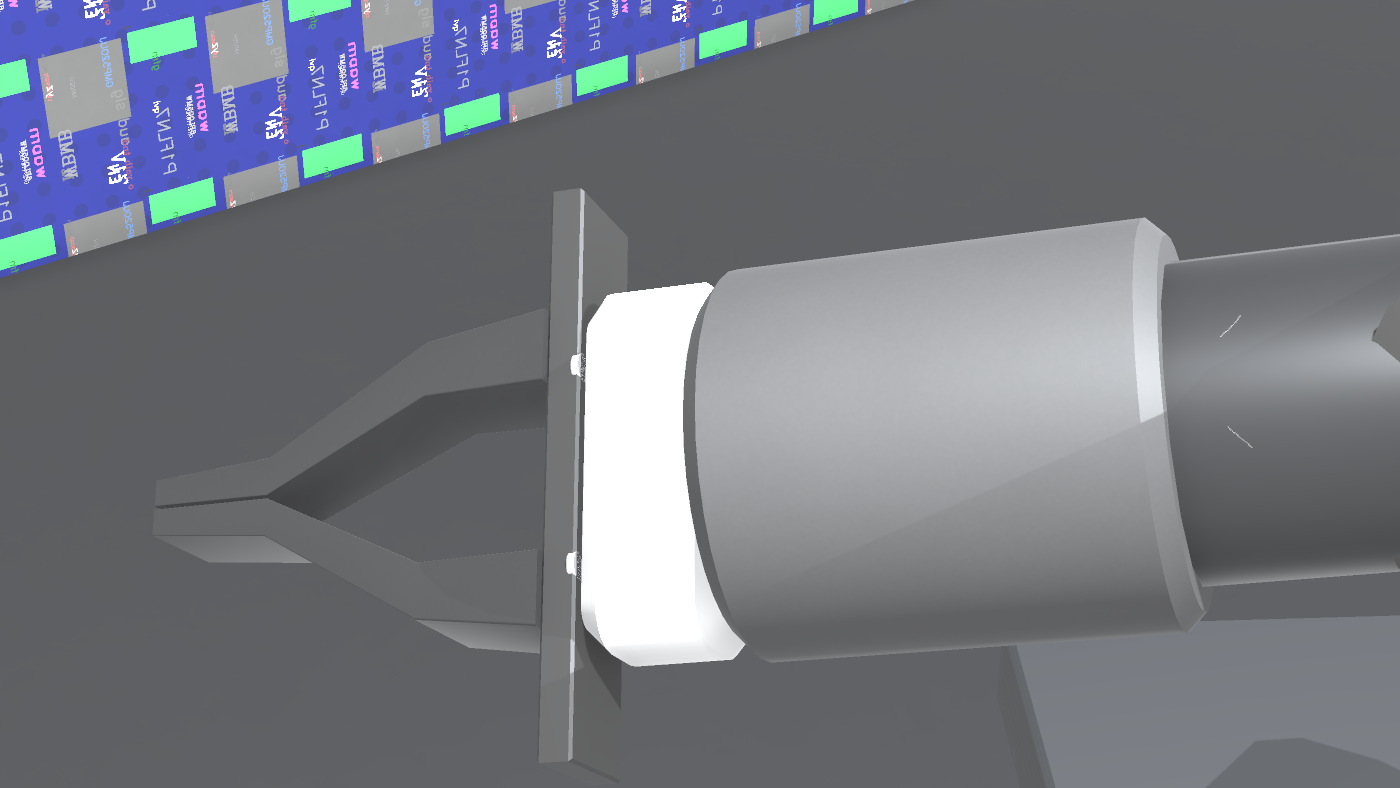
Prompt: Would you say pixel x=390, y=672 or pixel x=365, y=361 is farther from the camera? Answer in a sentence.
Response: Measured from the camera, the farther of pixel x=390, y=672 and pixel x=365, y=361 is pixel x=365, y=361.

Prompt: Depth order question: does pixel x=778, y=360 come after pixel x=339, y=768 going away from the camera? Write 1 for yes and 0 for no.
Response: 0

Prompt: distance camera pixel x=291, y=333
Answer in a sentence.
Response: Pixel x=291, y=333 sits 2.30 m from the camera.

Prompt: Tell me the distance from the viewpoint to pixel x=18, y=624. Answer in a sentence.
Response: The photo places pixel x=18, y=624 at a depth of 1.89 m.

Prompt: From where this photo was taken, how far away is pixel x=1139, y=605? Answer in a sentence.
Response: The camera depth at pixel x=1139, y=605 is 0.34 m.

